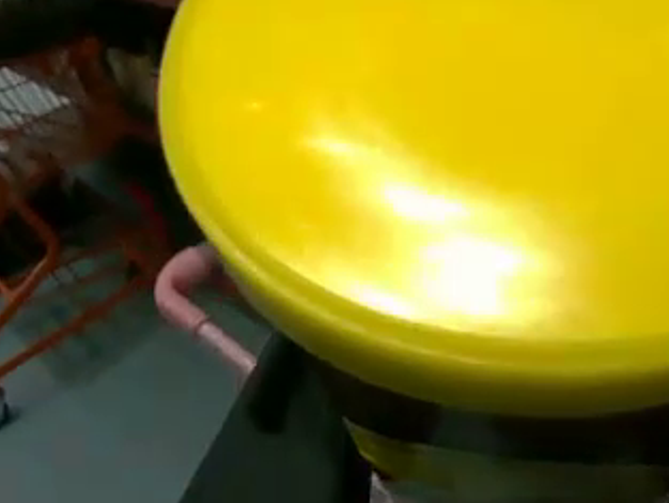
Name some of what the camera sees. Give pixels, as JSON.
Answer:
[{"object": "yellow-lidded canister", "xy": [550, 131]}, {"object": "pink cart", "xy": [178, 290]}]

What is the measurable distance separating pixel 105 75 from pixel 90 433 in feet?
3.00

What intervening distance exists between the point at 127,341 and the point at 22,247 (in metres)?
0.42

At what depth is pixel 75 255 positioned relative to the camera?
2.18m

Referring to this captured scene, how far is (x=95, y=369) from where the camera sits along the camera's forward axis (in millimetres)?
1916

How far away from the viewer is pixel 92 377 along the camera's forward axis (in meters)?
1.90

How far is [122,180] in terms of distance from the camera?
246.0cm

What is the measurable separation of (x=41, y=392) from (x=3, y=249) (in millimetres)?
458

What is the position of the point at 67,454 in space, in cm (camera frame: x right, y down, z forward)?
(-59.7, 46.5, 172.5)

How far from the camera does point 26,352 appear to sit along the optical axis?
6.291 ft

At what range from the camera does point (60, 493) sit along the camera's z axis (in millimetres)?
1645

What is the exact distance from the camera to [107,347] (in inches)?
77.46

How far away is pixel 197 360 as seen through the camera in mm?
1827

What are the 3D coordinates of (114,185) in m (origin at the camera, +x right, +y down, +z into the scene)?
(-0.708, -0.222, 2.462)
